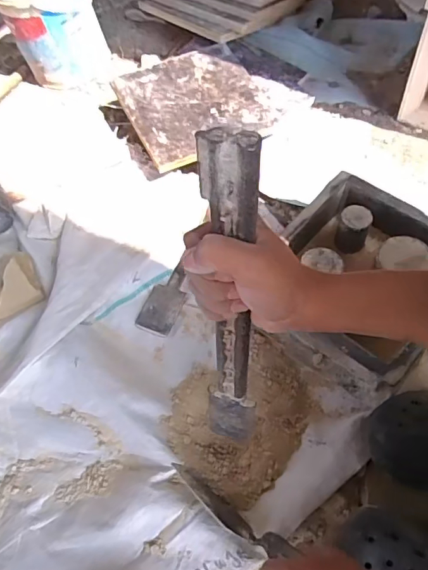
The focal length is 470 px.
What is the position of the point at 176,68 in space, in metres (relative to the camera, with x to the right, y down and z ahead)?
(-0.069, -0.408, 0.900)

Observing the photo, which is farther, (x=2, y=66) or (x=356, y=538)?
(x=2, y=66)

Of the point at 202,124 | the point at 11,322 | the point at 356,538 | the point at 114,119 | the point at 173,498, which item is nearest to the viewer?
the point at 356,538

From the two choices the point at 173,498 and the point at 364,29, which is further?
the point at 364,29

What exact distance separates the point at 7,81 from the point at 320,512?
1013 millimetres

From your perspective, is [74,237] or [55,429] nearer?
[55,429]

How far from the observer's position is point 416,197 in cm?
81.5

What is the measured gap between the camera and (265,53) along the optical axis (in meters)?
0.960

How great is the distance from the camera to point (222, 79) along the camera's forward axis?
885 millimetres

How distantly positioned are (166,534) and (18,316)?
0.392m

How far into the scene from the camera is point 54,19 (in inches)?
34.94

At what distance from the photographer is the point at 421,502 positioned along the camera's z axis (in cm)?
56.2

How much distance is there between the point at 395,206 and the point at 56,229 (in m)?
0.547

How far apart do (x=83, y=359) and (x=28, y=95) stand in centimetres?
61.9

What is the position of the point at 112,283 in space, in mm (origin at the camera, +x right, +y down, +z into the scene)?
(-160, -1, 745)

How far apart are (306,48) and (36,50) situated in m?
0.537

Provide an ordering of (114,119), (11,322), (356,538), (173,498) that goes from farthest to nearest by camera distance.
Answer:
(114,119), (11,322), (173,498), (356,538)

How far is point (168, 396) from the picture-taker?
2.188ft

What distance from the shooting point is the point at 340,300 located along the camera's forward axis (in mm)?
328

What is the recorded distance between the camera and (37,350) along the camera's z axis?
26.97 inches

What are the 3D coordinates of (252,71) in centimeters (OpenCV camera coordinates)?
(7.6, -41.0, 91.3)

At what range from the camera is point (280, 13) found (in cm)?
98.7

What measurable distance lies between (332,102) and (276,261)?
72.2 cm
